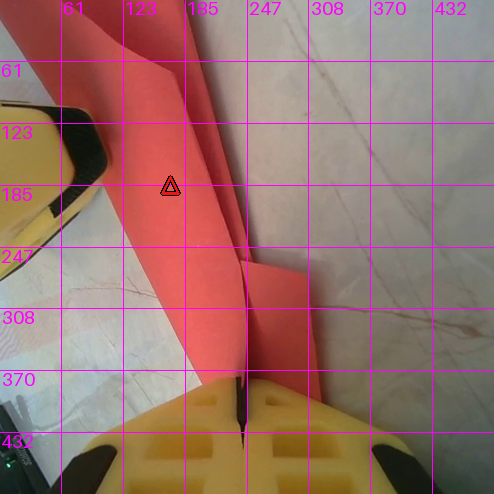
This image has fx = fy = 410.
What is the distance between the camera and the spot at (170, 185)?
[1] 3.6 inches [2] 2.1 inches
[1]
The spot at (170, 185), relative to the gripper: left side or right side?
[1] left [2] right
[1]
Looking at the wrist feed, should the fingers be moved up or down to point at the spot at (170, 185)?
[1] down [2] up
[2]
